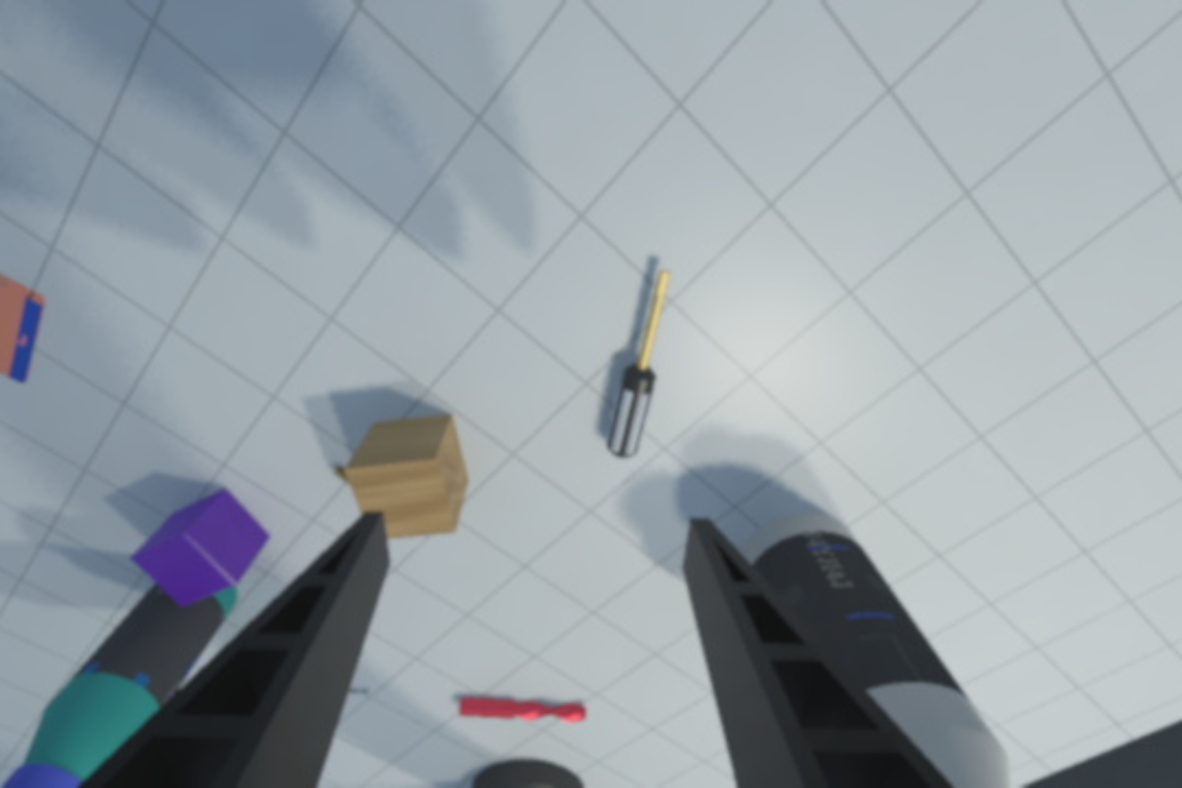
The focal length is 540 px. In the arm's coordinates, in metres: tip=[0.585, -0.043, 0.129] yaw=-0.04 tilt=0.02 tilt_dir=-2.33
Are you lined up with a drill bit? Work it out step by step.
Drill bit: at (519, 708)
Where the gripper would land: (547, 361)
Error right in the picture ≈ -0.015 m
Error up in the picture ≈ -0.252 m
Picture right, in the arm's axes = (cos(yaw), sin(yaw)) = (cos(-0.04), sin(-0.04)) = (0.999, -0.040)
Picture up, in the arm's axes = (-sin(yaw), cos(yaw)) = (0.040, 0.999)
Move = error right · picture right + error up · picture up = -0.015 · (0.999, -0.040) + (-0.252) · (0.040, 0.999) = (-0.025, -0.251) m
Goal = tip + move = (0.585, -0.043) + (-0.025, -0.251) = (0.560, -0.294) m
Length of the move = √((-0.025)² + (-0.251)²) = 0.252 m
Lined up (within 0.02 m)? 0.252 ≥ 0.02, so no
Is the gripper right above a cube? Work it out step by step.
Cube: at (410, 476)
Where the gripper would land: (547, 361)
Error right in the picture ≈ -0.059 m
Error up in the picture ≈ -0.038 m
Picture right, in the arm's axes = (cos(yaw), sin(yaw)) = (cos(-0.04), sin(-0.04)) = (0.999, -0.040)
Picture up, in the arm's axes = (-sin(yaw), cos(yaw)) = (0.040, 0.999)
Move = error right · picture right + error up · picture up = -0.059 · (0.999, -0.040) + (-0.038) · (0.040, 0.999) = (-0.060, -0.036) m
Goal = tip + move = (0.585, -0.043) + (-0.060, -0.036) = (0.525, -0.079) m
Length of the move = √((-0.060)² + (-0.036)²) = 0.070 m
Lined up (within 0.02 m)? 0.070 ≥ 0.02, so no
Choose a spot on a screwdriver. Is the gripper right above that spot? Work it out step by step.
Screwdriver: at (635, 388)
Where the gripper would land: (547, 361)
Error right in the picture ≈ 0.040 m
Error up in the picture ≈ -0.005 m
Picture right, in the arm's axes = (cos(yaw), sin(yaw)) = (cos(-0.04), sin(-0.04)) = (0.999, -0.040)
Picture up, in the arm's axes = (-sin(yaw), cos(yaw)) = (0.040, 0.999)
Move = error right · picture right + error up · picture up = 0.040 · (0.999, -0.040) + (-0.005) · (0.040, 0.999) = (0.040, -0.007) m
Goal = tip + move = (0.585, -0.043) + (0.040, -0.007) = (0.625, -0.050) m
Length of the move = √(0.040² + (-0.007)²) = 0.041 m
Lined up (within 0.02 m)? 0.041 ≥ 0.02, so no
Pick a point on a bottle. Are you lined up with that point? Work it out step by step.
Bottle: at (876, 642)
Where the gripper would land: (547, 361)
Error right in the picture ≈ 0.138 m
Error up in the picture ≈ -0.086 m
Picture right, in the arm's axes = (cos(yaw), sin(yaw)) = (cos(-0.04), sin(-0.04)) = (0.999, -0.040)
Picture up, in the arm's axes = (-sin(yaw), cos(yaw)) = (0.040, 0.999)
Move = error right · picture right + error up · picture up = 0.138 · (0.999, -0.040) + (-0.086) · (0.040, 0.999) = (0.134, -0.091) m
Goal = tip + move = (0.585, -0.043) + (0.134, -0.091) = (0.719, -0.134) m
Length of the move = √(0.134² + (-0.091)²) = 0.162 m
Lined up (within 0.02 m)? 0.162 ≥ 0.02, so no
